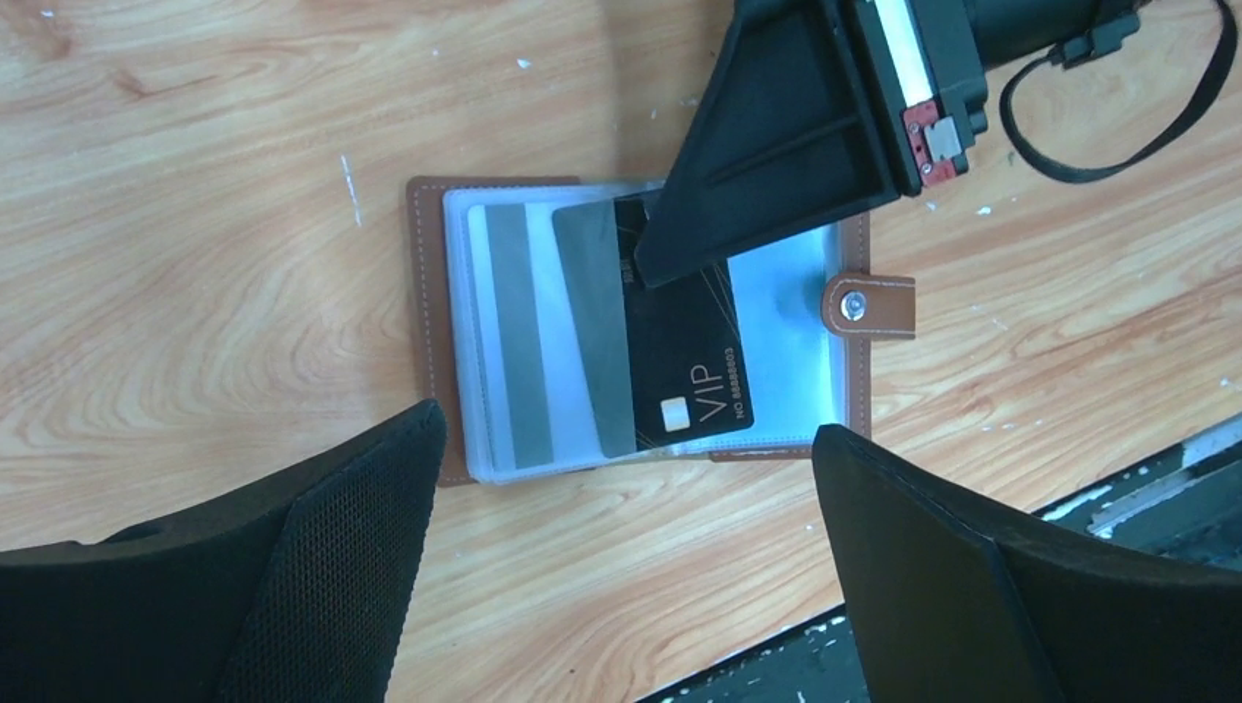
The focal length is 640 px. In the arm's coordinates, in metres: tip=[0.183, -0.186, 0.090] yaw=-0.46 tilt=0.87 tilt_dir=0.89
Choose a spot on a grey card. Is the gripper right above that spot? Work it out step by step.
Grey card: pixel (583, 223)
Spot straight below the gripper: (582, 406)
Gap right in the image ≈ -0.002 m
Gap up in the image ≈ 0.059 m
Image right, in the arm's axes = (cos(yaw), sin(yaw)) = (cos(-0.46), sin(-0.46)) = (0.896, -0.444)
Image up, in the arm's axes = (-sin(yaw), cos(yaw)) = (0.444, 0.896)
Move = gap right × image right + gap up × image up = -0.002 × (0.896, -0.444) + 0.059 × (0.444, 0.896) = (0.024, 0.054) m
Target = tip + move = (0.183, -0.186) + (0.024, 0.054) = (0.207, -0.132) m
Distance to move = √(0.024² + 0.054²) = 0.059 m
Lined up (within 0.02 m)? 0.059 ≥ 0.02, so no
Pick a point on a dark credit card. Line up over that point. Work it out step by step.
Dark credit card: pixel (687, 366)
Spot straight below the gripper: (582, 406)
Gap right in the image ≈ 0.034 m
Gap up in the image ≈ 0.014 m
Image right, in the arm's axes = (cos(yaw), sin(yaw)) = (cos(-0.46), sin(-0.46)) = (0.896, -0.444)
Image up, in the arm's axes = (-sin(yaw), cos(yaw)) = (0.444, 0.896)
Move = gap right × image right + gap up × image up = 0.034 × (0.896, -0.444) + 0.014 × (0.444, 0.896) = (0.037, -0.003) m
Target = tip + move = (0.183, -0.186) + (0.037, -0.003) = (0.220, -0.189) m
Distance to move = √(0.037² + (-0.003)²) = 0.037 m
Already lined up (within 0.02 m)? 0.037 ≥ 0.02, so no
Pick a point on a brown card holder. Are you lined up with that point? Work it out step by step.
Brown card holder: pixel (886, 322)
Spot straight below the gripper: (582, 406)
Gap right in the image ≈ 0.099 m
Gap up in the image ≈ 0.030 m
Image right, in the arm's axes = (cos(yaw), sin(yaw)) = (cos(-0.46), sin(-0.46)) = (0.896, -0.444)
Image up, in the arm's axes = (-sin(yaw), cos(yaw)) = (0.444, 0.896)
Move = gap right × image right + gap up × image up = 0.099 × (0.896, -0.444) + 0.030 × (0.444, 0.896) = (0.102, -0.017) m
Target = tip + move = (0.183, -0.186) + (0.102, -0.017) = (0.285, -0.203) m
Distance to move = √(0.102² + (-0.017)²) = 0.103 m
Lined up (within 0.02 m)? 0.103 ≥ 0.02, so no
